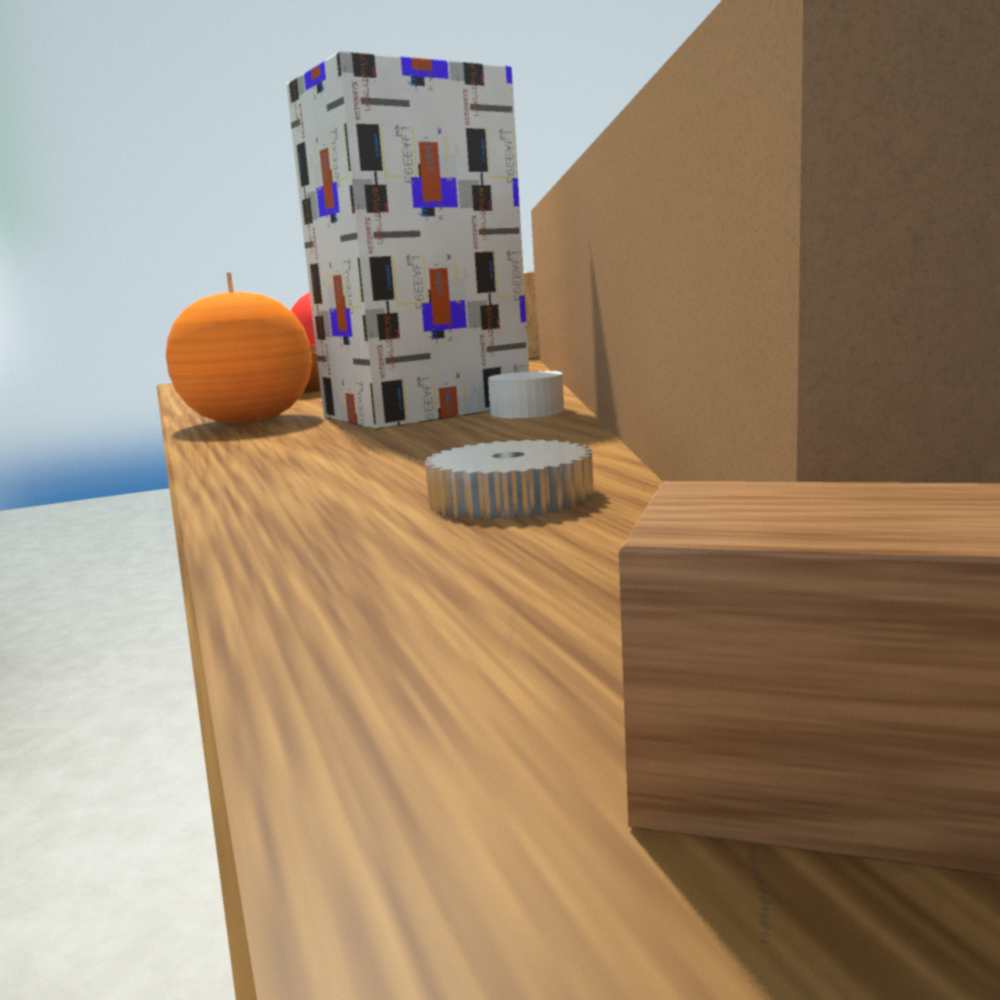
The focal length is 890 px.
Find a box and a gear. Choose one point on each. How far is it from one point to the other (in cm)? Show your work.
Box: at (410, 234), depth ≈ 42.4 cm
Gear: at (509, 479), depth ≈ 25.0 cm
Difference in the image plane ≈ 12.9 cm
Depth difference = 42.4 − 25.0 = 17.4 cm
Distance = √(difference in the image plane² + depth difference²) = √(12.9² + 17.4²) = 21.7 cm
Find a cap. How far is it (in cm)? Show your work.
Location: (526, 394)
Edge pixels: (490, 397), (563, 392)
Apparent span = √((563 − 490)² + (397 − 392)²) = 73 px
True span ≈ 3.6 cm
Distance = focal length × true span / apparent span = 890 × 3.6 / 73 = 43.9 cm
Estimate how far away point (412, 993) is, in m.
0.085
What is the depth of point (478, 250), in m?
0.446
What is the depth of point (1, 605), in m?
2.958
